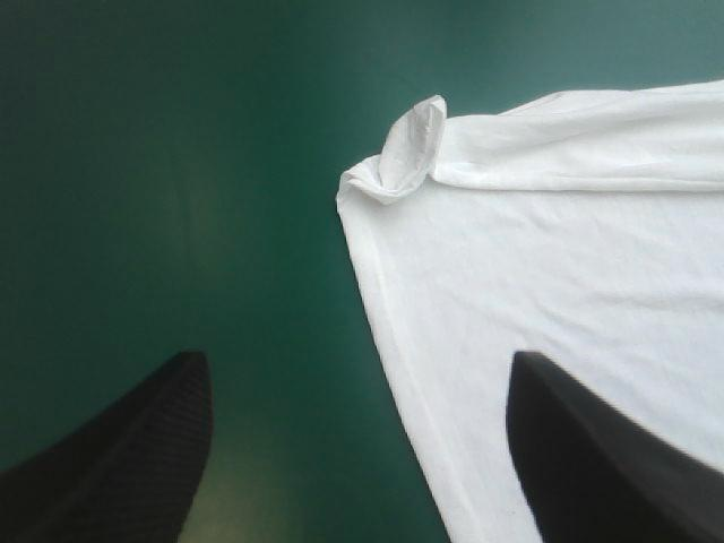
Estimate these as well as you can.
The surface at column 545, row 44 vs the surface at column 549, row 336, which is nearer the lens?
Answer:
surface at column 549, row 336
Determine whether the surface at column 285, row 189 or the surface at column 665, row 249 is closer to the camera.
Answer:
surface at column 665, row 249
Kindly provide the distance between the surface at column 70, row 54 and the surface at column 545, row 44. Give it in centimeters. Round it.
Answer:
40
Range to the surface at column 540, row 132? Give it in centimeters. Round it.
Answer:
40
